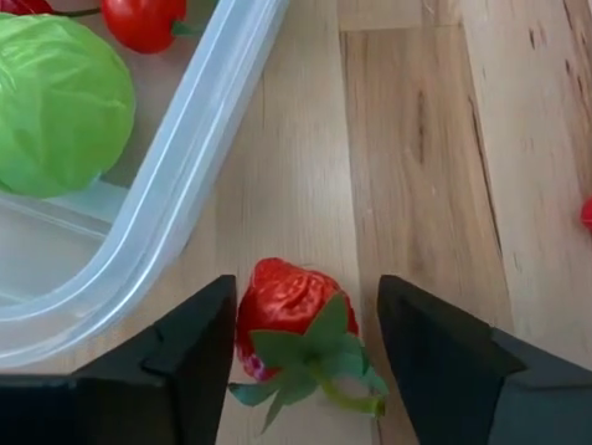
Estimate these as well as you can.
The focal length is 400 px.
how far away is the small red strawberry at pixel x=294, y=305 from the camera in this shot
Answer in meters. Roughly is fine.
0.09 m

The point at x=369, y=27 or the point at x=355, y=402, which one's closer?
the point at x=355, y=402

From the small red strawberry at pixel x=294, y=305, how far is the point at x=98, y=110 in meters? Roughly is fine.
0.07 m

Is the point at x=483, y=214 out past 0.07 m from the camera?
yes

